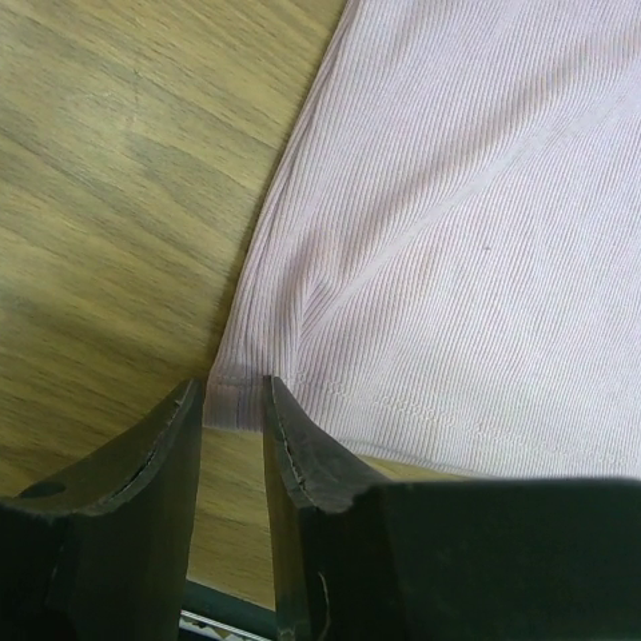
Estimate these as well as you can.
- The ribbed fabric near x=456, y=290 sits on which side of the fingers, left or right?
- Right, judging by the image.
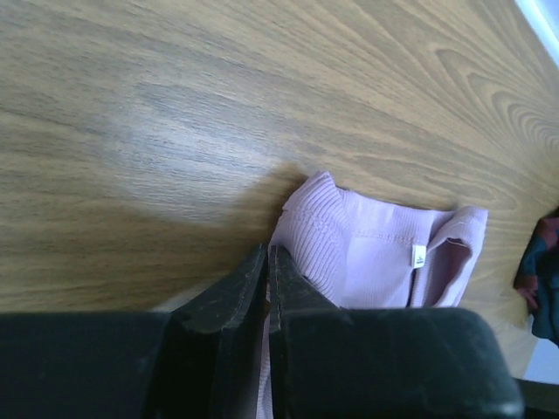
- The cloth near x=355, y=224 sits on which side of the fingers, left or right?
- Right, judging by the image.
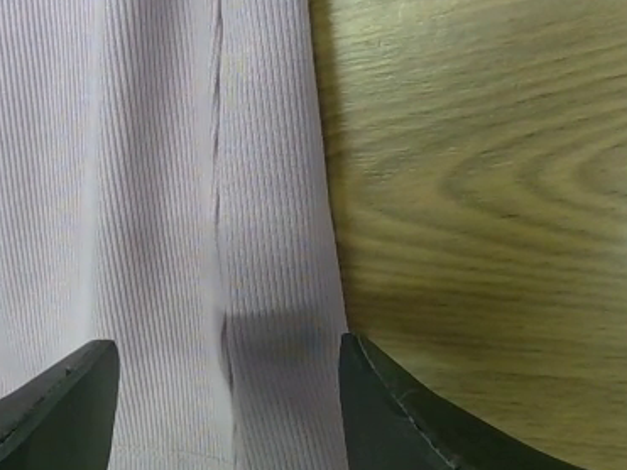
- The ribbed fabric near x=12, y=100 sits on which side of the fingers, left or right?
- Left, judging by the image.
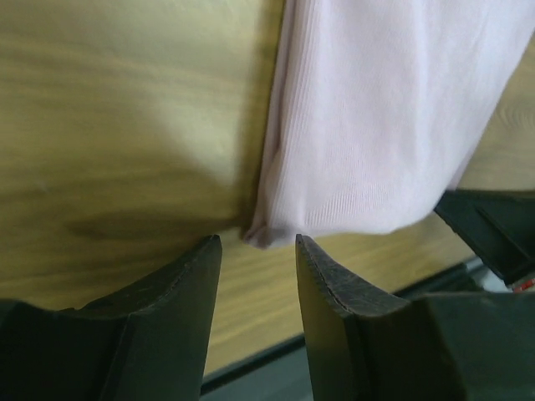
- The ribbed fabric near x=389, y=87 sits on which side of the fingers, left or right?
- Right, judging by the image.
